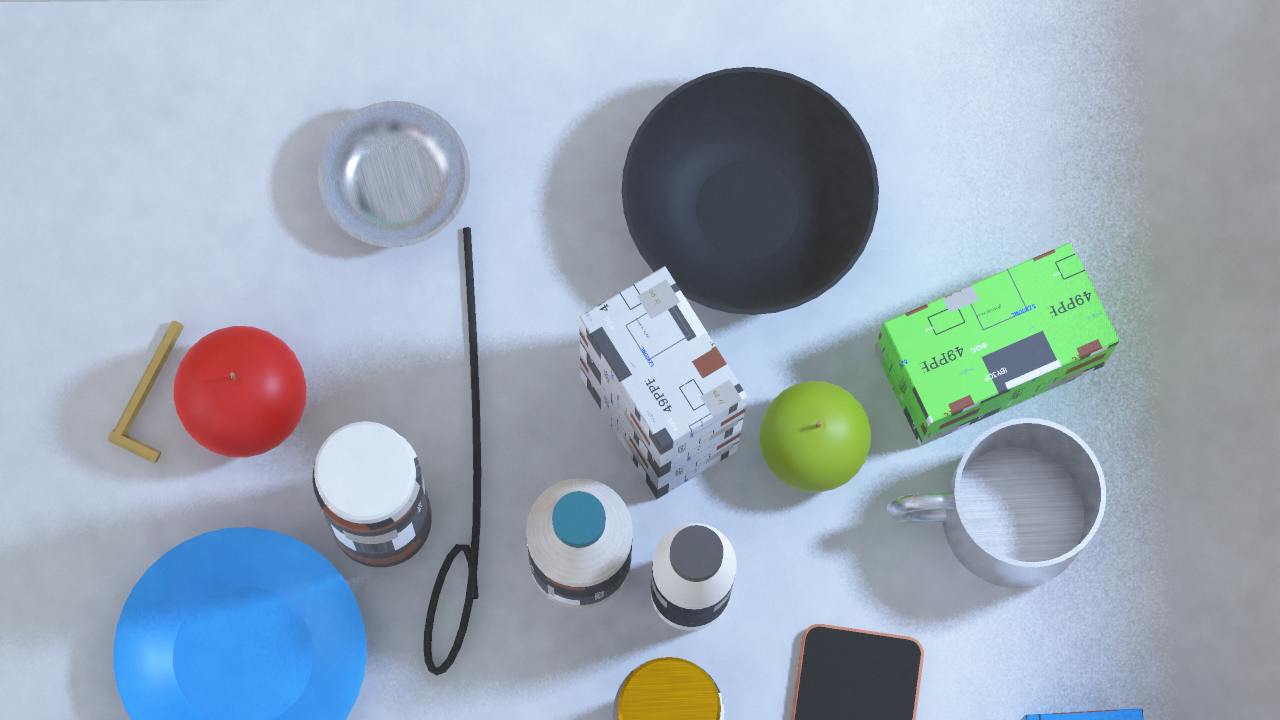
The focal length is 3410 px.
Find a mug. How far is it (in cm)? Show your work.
Pixel: (1016, 503)
Edge pixels: (954, 553), (1092, 451)
Size in pixels = √((1092 − 954)² + (553 − 451)²) = 172 px
Actual size ≈ 10.3 cm
Distance from the camera = focal length × actual size / size in pixels = 3410 × 10.3 / 172 = 204.2 cm
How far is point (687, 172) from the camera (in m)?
2.09
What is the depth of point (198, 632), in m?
2.02
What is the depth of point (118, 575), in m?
2.03
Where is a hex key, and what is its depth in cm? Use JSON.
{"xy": [140, 396], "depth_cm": 205.0}
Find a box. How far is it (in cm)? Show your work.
Pixel: (995, 343)
Edge pixels: (893, 388), (1098, 298)
Size in pixels = √((1098 − 893)² + (388 − 298)²) = 224 px
Actual size ≈ 13.3 cm
Distance from the camera = focal length × actual size / size in pixels = 3410 × 13.3 / 224 = 202.5 cm
